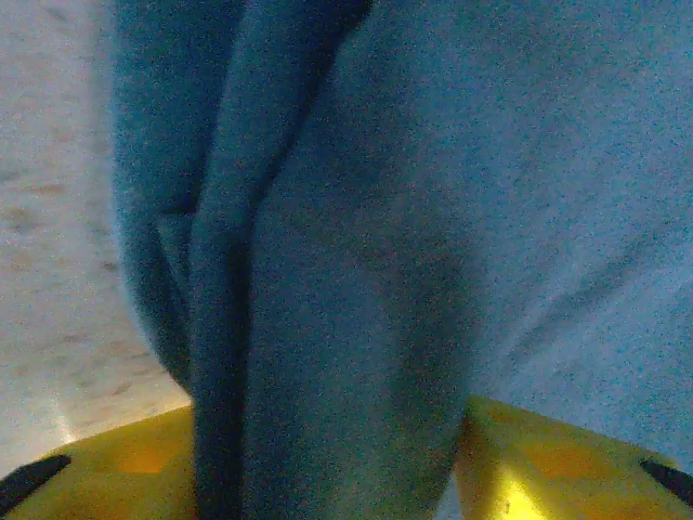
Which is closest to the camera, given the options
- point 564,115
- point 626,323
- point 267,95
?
point 267,95

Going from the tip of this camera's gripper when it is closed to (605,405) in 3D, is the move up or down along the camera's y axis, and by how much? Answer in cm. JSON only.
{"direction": "down", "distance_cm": 2.1}

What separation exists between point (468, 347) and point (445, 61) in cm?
5.1

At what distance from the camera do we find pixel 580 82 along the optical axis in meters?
0.09

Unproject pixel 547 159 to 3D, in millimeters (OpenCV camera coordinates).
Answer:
(44, -22, 92)

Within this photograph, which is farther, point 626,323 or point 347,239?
point 626,323

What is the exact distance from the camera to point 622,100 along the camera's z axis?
0.10m

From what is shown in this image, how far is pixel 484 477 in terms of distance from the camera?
72 millimetres

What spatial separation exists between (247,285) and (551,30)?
2.90 inches

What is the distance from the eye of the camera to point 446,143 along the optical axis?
7.4cm

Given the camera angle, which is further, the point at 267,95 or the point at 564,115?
the point at 564,115

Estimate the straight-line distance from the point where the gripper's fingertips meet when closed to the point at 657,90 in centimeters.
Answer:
10.5

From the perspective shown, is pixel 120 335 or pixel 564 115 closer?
pixel 120 335

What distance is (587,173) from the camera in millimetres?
102

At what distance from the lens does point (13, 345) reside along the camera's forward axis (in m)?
0.06

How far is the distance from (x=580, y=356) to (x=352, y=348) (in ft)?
0.34

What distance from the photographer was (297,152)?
6.3 centimetres

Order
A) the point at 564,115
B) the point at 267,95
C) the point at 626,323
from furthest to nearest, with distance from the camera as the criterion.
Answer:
the point at 626,323 > the point at 564,115 > the point at 267,95

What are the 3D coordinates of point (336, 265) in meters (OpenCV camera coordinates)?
(-0.002, 0.001, 0.066)

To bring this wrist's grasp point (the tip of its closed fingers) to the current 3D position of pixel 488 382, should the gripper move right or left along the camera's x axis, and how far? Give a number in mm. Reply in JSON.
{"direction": "right", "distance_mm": 37}

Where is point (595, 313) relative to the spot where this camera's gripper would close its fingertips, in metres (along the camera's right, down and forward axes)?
(0.076, -0.017, 0.037)

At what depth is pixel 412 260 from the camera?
0.243 feet

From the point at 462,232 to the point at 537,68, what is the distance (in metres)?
0.04

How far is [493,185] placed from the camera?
84mm

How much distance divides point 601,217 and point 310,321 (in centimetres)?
9.0

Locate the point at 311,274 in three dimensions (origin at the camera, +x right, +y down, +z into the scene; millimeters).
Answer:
(-5, 2, 64)
